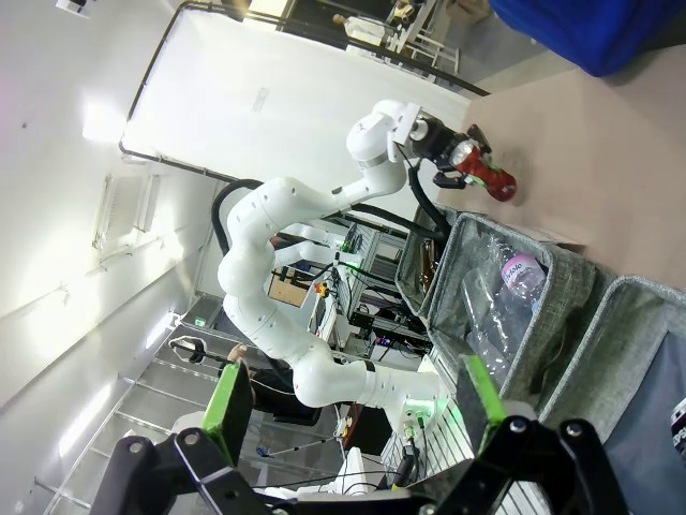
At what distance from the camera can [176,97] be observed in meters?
1.774

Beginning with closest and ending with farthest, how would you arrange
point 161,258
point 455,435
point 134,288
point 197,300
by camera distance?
point 455,435 < point 134,288 < point 161,258 < point 197,300

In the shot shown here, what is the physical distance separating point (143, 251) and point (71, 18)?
2.271 m

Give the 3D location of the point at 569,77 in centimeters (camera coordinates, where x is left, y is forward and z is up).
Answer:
(-40.1, 55.4, 33.6)

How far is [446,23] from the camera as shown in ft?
13.957

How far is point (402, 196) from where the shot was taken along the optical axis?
6.489ft

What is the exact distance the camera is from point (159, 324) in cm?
418.1

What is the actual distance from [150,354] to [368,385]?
3843 mm

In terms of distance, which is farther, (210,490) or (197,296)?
(197,296)

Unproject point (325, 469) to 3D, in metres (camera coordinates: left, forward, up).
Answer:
(0.194, 3.555, -2.043)

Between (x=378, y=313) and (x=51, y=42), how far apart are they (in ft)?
8.185

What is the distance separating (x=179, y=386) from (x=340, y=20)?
4.875m

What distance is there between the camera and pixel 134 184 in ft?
9.012

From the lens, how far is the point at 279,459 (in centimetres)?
354.0

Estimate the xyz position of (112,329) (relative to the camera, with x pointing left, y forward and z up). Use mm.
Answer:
(2056, 2986, -561)

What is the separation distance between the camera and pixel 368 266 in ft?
7.724

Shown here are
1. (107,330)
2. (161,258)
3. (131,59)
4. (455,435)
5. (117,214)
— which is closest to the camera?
(455,435)

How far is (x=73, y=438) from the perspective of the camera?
7.875 ft

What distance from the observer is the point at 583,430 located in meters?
0.089

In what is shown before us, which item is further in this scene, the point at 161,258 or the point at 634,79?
the point at 161,258

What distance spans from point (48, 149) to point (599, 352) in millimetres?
2347

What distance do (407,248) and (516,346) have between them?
0.533 m

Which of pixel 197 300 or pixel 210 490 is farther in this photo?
pixel 197 300
